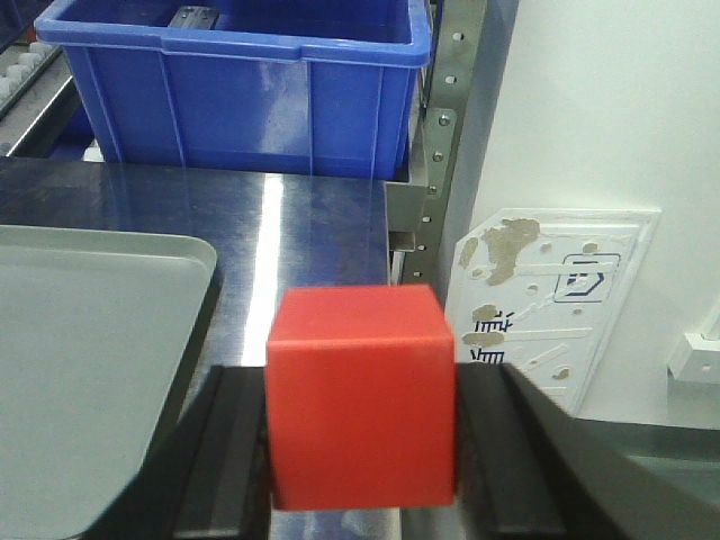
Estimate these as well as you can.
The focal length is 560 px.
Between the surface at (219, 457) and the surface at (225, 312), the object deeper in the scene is the surface at (225, 312).
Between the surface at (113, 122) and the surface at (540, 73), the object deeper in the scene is the surface at (540, 73).
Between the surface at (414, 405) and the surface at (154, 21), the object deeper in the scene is the surface at (154, 21).
